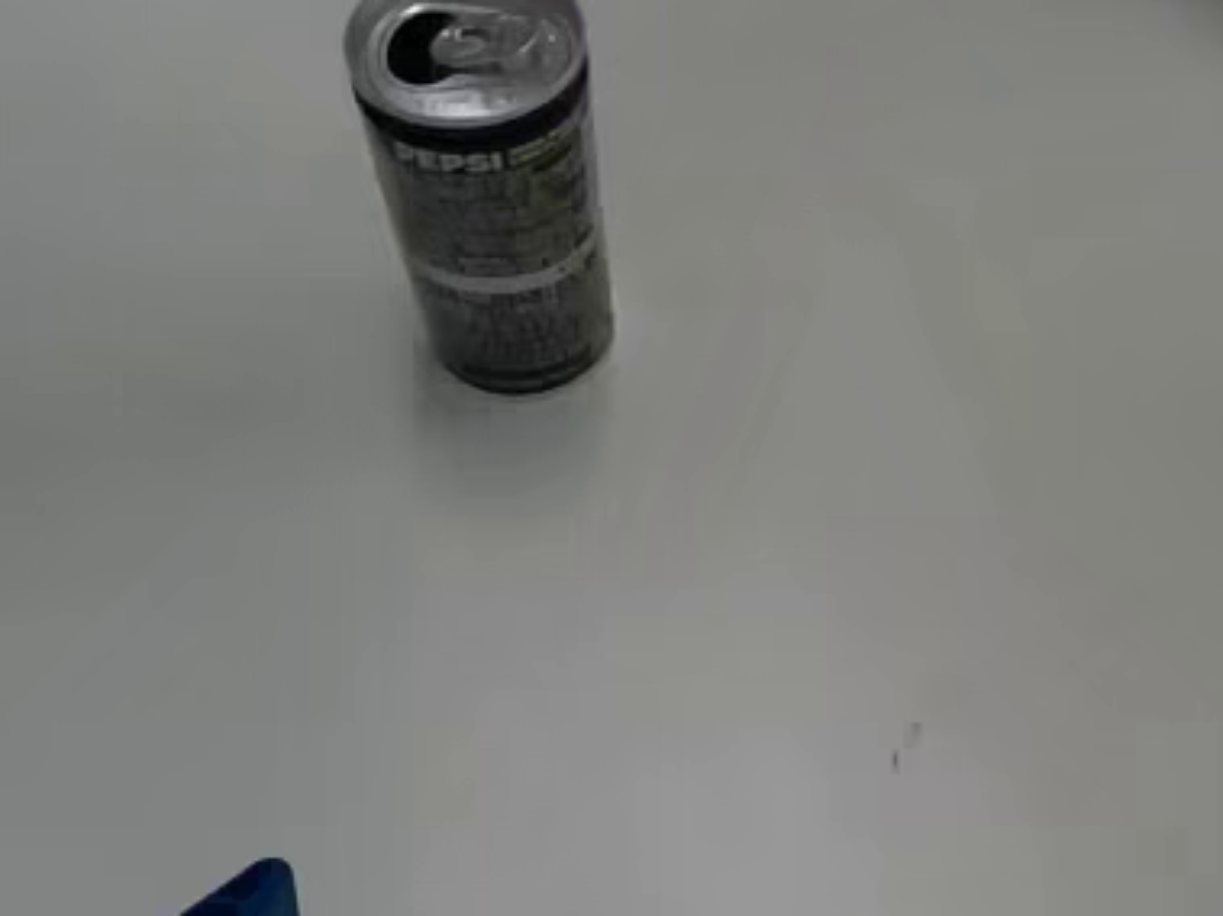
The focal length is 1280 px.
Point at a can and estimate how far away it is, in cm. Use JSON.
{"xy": [475, 111], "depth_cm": 26.2}
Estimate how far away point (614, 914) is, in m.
0.28
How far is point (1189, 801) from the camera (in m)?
0.30
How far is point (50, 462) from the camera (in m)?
0.33
